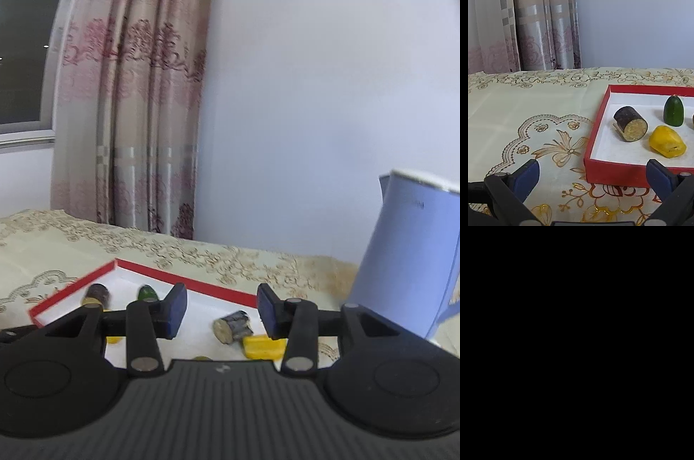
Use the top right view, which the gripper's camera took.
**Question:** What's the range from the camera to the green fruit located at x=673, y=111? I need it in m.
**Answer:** about 0.270 metres

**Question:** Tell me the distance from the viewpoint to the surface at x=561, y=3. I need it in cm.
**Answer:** about 94.1 centimetres

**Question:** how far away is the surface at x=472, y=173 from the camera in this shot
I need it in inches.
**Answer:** about 9.1 inches

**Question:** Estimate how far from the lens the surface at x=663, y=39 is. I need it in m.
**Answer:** about 0.987 metres

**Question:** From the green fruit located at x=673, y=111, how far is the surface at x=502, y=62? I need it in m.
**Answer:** about 0.669 metres

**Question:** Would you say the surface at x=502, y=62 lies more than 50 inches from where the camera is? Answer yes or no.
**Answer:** no

